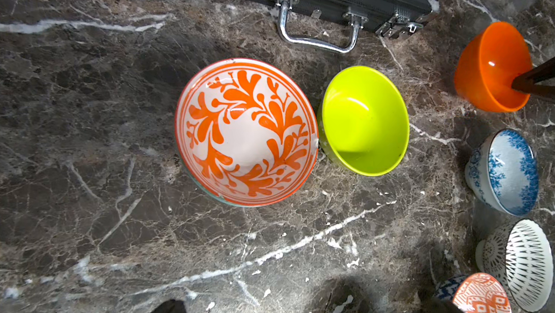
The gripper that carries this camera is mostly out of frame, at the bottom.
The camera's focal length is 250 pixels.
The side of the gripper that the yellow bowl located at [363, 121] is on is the right.
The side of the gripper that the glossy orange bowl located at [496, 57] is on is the right.
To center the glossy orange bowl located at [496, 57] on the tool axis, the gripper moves 28.1 cm to the right and 5.7 cm up.
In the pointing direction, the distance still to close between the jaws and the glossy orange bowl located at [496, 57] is 33.8 cm.
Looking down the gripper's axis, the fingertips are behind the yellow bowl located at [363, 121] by 23.5 cm.
